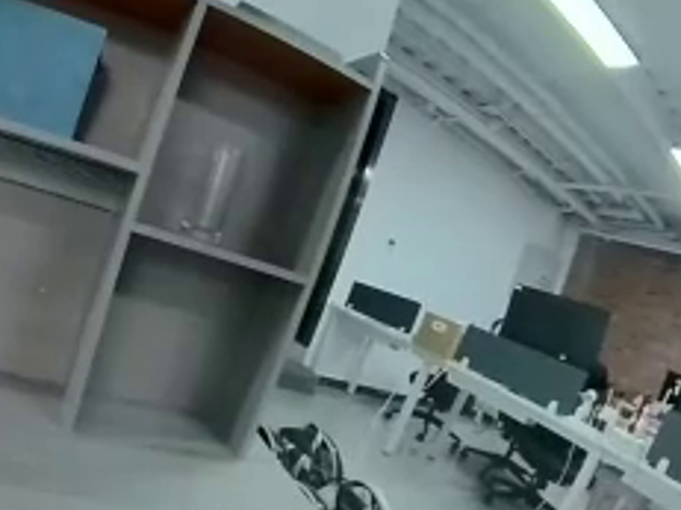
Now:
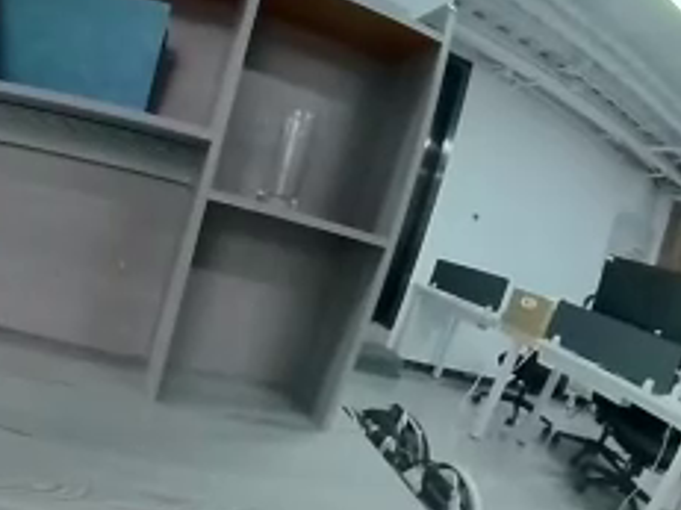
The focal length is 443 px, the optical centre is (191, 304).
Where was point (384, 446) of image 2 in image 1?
[299, 465]
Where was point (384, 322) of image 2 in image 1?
[301, 341]
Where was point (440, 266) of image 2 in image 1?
[357, 288]
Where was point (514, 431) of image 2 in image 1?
[424, 447]
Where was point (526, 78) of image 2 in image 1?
[447, 114]
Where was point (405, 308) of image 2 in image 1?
[322, 326]
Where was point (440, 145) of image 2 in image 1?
[362, 172]
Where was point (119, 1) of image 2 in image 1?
[55, 21]
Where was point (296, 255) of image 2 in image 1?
[217, 285]
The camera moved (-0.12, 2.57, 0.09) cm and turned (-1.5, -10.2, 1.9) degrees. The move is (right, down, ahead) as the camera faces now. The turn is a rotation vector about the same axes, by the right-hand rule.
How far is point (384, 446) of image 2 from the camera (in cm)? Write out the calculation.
Match in image 1: (299, 465)
Lens distortion: too large to triangulate
Estimated depth ~ 144.9 cm
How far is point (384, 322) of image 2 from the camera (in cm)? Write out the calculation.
Match in image 1: (301, 341)
Lens distortion: too large to triangulate
Estimated depth ~ 349.7 cm
